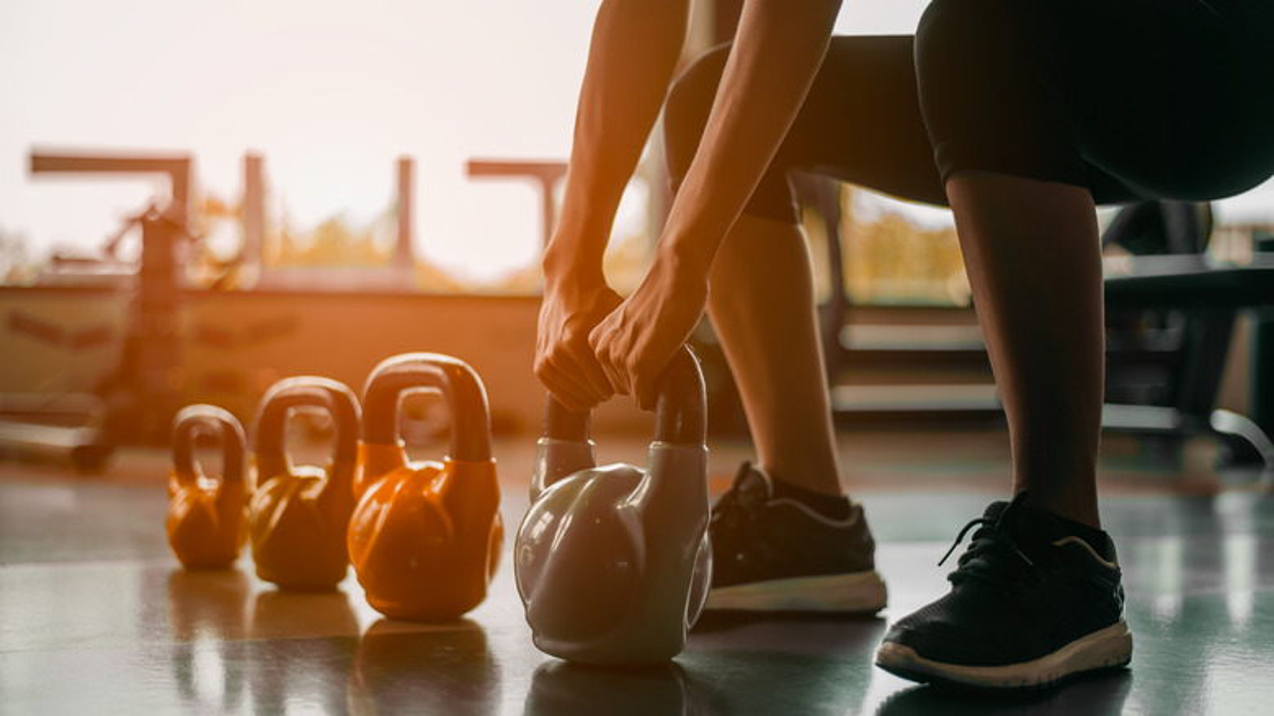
width of the orange kettlebell at pixel (x=425, y=501) ... 0.14 m
the orange kettlebell at pixel (x=425, y=501) span ... 0.27 m
less depth (the orange kettlebell at pixel (x=425, y=501) vs the kettlebell at pixel (x=618, y=533)) ... the kettlebell
